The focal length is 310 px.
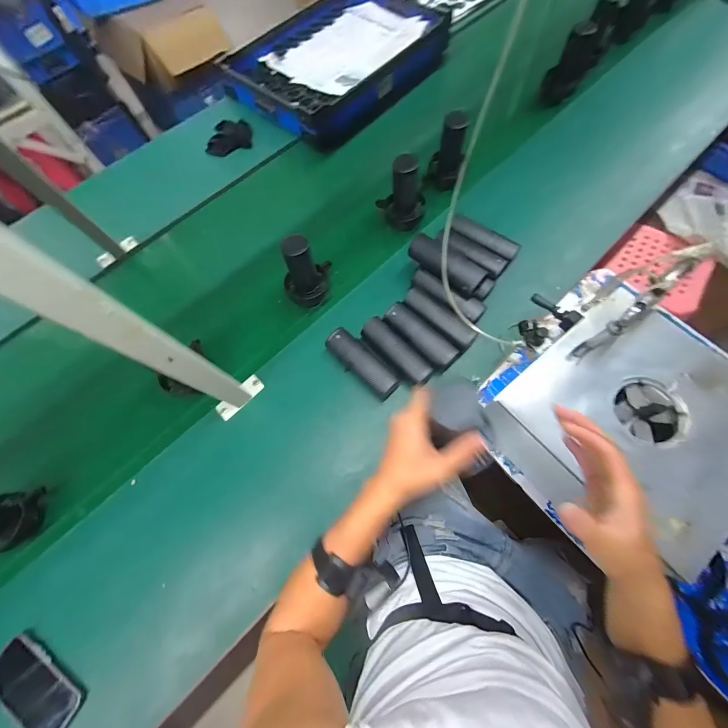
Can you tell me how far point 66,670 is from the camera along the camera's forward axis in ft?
1.646

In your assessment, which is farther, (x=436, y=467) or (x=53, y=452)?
(x=53, y=452)

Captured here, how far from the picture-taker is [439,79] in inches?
42.38

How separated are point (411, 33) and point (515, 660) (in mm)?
1553

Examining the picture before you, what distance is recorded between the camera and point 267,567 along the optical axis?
1.971 feet

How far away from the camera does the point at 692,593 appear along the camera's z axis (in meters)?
0.497

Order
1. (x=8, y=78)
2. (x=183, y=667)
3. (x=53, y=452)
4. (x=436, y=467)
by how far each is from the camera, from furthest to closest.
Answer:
(x=8, y=78), (x=53, y=452), (x=183, y=667), (x=436, y=467)

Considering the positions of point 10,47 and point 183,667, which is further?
point 10,47

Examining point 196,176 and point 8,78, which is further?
point 8,78

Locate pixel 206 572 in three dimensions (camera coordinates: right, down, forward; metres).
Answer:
(-0.278, 0.369, 0.551)

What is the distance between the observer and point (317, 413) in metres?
0.722

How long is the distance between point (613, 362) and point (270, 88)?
1.234 meters

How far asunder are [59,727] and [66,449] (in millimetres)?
452

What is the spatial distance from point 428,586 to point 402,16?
1622mm

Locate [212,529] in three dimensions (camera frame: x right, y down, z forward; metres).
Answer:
(-0.282, 0.308, 0.580)

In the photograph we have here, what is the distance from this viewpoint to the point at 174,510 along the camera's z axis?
0.566 meters

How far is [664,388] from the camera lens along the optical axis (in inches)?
18.12

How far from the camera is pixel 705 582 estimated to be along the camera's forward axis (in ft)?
1.637

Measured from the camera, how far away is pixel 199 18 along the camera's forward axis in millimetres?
1571

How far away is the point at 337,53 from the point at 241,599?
5.049 feet

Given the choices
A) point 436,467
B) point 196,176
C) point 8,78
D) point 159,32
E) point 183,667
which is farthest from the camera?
point 159,32

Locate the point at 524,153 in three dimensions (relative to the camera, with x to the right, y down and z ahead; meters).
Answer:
(0.488, -0.641, 0.947)

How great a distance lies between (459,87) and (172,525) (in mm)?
1494
